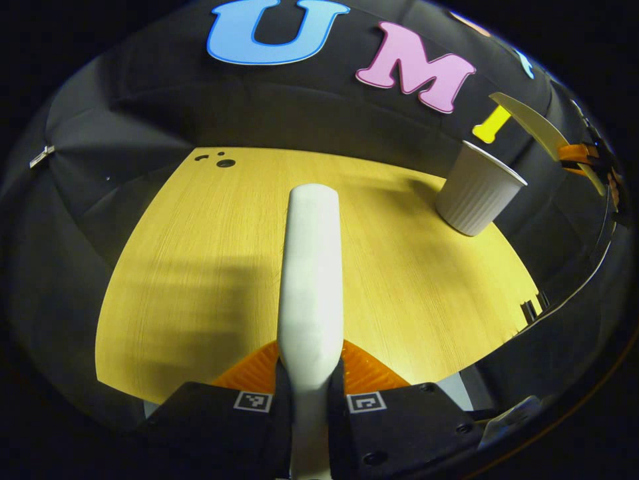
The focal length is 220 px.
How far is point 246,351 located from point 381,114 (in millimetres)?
693

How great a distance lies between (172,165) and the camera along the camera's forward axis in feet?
1.854

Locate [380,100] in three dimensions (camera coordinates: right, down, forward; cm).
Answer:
(17.4, -43.4, 44.9)

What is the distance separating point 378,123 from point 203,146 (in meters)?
0.567

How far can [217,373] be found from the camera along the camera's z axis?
19.4 centimetres

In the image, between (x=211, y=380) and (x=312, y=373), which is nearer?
(x=312, y=373)

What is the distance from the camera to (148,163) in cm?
49.6

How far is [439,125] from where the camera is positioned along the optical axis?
513mm

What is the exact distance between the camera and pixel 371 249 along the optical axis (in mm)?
410

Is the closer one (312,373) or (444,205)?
(312,373)

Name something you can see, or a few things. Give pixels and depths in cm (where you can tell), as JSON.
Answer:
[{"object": "desktop", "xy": [201, 267], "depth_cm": 29.9}, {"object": "bin", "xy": [476, 197], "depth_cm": 41.0}, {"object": "dustpan", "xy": [530, 127]}, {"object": "broom", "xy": [311, 280], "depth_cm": 11.5}]

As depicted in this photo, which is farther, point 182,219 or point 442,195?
point 442,195

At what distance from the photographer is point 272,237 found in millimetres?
377

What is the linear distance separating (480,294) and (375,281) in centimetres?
28.3

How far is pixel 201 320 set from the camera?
0.241m

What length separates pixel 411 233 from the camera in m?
0.472

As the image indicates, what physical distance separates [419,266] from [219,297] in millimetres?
373

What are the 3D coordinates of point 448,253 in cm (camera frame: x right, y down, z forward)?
(31.6, 3.6, 44.9)
